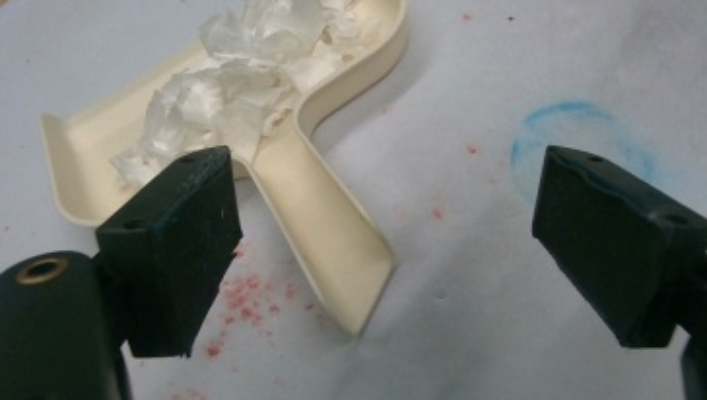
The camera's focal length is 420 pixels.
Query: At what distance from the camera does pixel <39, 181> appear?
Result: I'd say 21.5 centimeters.
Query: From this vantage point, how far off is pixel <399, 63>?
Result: Pixel <399, 63> sits about 19.0 centimeters away.
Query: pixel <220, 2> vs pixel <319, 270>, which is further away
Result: Pixel <220, 2>, by depth.
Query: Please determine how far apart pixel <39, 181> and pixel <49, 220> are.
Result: Estimated: 2.9 centimeters.
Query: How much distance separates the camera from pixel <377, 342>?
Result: That's 13.6 centimeters.
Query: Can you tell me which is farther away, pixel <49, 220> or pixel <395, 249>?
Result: Pixel <49, 220>, by depth.
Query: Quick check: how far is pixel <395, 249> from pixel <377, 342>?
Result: The distance is about 3.2 centimeters.
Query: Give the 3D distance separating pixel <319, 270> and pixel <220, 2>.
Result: Roughly 18.1 centimeters in a straight line.
